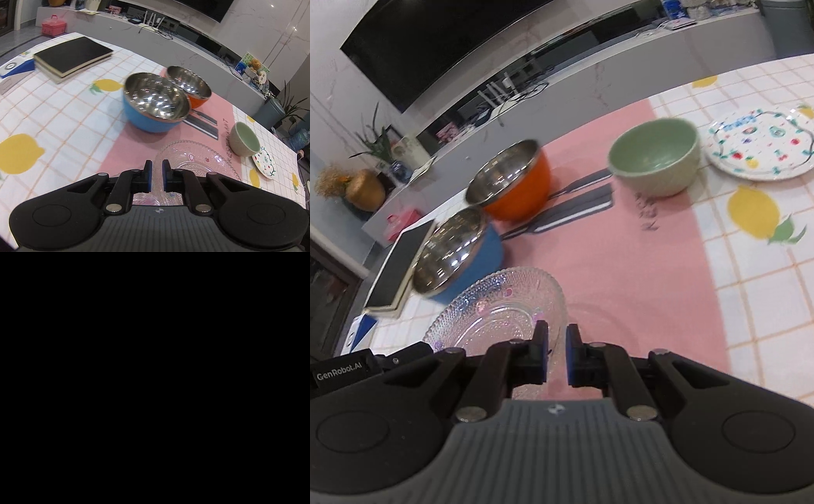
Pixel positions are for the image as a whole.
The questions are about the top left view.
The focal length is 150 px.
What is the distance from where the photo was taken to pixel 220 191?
72 mm

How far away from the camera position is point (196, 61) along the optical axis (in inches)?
52.46

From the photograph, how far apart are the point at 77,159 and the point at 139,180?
0.17 metres

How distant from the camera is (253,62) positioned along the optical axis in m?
1.30

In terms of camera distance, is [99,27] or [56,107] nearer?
[56,107]

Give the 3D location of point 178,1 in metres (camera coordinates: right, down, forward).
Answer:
(0.215, -1.186, 1.078)

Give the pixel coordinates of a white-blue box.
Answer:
(11, 72)

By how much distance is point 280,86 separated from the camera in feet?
4.56

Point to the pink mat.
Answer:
[134, 150]

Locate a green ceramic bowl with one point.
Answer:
(244, 142)

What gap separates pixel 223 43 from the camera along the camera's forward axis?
1337mm

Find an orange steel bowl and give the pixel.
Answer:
[191, 87]

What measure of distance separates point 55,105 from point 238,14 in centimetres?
170.5

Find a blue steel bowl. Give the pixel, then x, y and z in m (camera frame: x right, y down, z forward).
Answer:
(156, 105), at (0.003, -0.042, 0.311)

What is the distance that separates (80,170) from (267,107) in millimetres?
1666

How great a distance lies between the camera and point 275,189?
0.34 meters

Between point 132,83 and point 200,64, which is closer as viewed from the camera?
point 132,83

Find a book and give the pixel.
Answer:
(72,56)

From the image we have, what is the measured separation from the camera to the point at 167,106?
0.31 m

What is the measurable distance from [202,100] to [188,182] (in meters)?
0.29

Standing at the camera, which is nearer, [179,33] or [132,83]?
[132,83]

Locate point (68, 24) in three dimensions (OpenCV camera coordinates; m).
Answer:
(-1.014, -1.177, 1.276)

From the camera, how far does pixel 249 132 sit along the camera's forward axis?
37.0cm
